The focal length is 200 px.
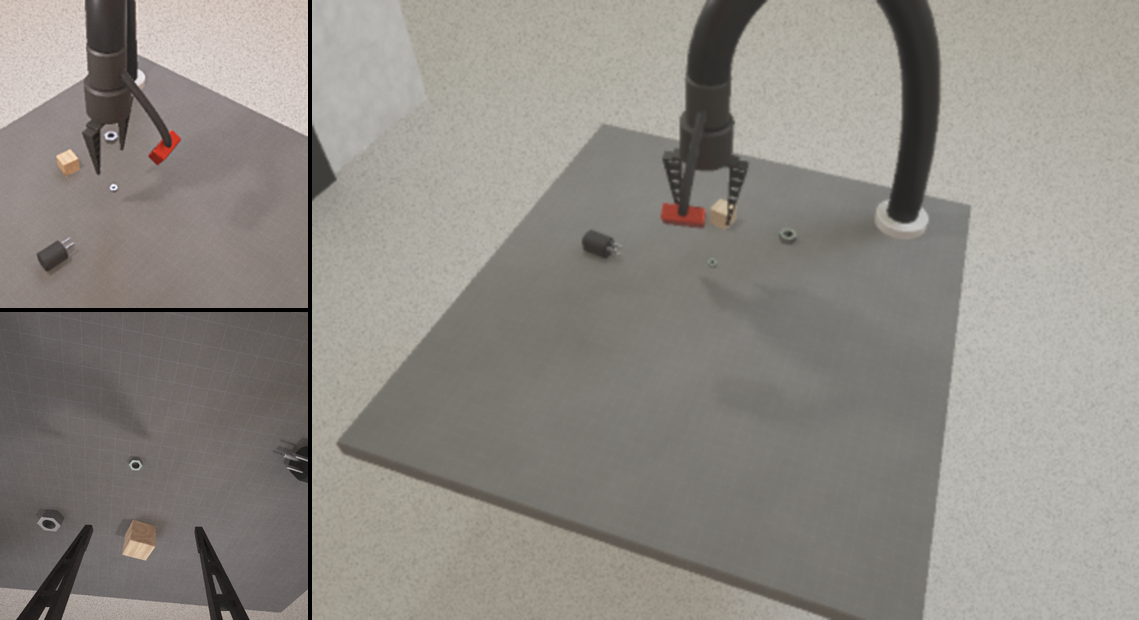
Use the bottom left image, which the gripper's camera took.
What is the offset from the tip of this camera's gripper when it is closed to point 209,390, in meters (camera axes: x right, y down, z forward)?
(0.056, -0.109, 0.045)

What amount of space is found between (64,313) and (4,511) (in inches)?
9.71

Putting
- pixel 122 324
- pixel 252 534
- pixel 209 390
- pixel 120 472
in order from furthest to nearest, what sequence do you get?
pixel 252 534, pixel 120 472, pixel 209 390, pixel 122 324

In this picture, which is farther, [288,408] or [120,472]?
[120,472]

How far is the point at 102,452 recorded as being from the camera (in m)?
0.217

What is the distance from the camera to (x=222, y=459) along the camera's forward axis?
218 millimetres

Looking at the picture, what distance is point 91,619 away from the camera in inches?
88.91

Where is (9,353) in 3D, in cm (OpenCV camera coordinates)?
(-11.8, -9.2, 16.7)

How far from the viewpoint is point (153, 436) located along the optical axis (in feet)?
0.671

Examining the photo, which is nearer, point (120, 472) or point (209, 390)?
point (209, 390)

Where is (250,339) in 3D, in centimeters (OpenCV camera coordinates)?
(7.6, -9.9, 15.8)

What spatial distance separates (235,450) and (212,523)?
112mm

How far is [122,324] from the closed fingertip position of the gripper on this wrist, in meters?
0.152

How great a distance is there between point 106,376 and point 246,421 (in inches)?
5.37

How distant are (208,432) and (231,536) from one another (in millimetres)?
170

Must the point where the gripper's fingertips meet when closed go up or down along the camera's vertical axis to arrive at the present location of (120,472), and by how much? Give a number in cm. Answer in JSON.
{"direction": "up", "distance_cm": 3.4}

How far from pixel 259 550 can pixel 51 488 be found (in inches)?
12.09

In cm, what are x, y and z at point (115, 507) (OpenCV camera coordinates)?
(-4.9, 5.3, 26.1)

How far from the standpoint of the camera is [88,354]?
16.6cm

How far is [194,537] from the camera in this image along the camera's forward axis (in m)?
0.290

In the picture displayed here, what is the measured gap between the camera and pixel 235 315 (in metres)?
0.149

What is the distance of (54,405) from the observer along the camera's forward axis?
19.0 centimetres

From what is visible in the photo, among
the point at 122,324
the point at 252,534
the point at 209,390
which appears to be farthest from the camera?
the point at 252,534

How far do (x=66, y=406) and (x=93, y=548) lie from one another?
0.714 ft

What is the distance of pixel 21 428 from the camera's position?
0.204 meters
